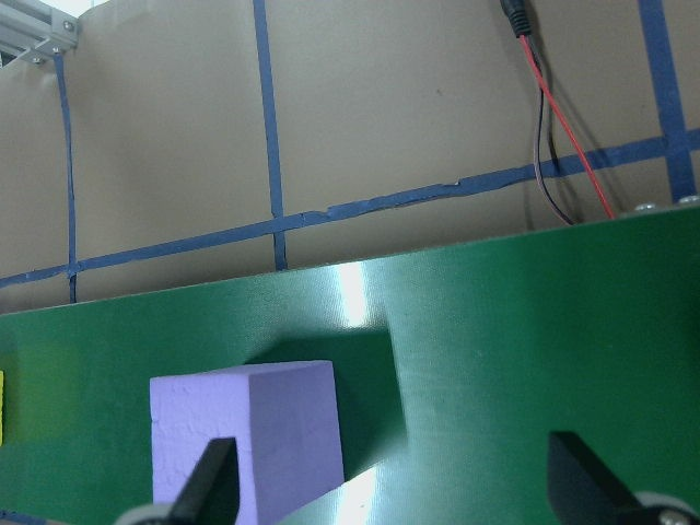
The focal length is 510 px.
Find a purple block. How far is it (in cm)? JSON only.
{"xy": [278, 409], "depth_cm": 21.5}
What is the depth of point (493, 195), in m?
0.283
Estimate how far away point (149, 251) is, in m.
0.426
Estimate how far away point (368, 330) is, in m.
0.241
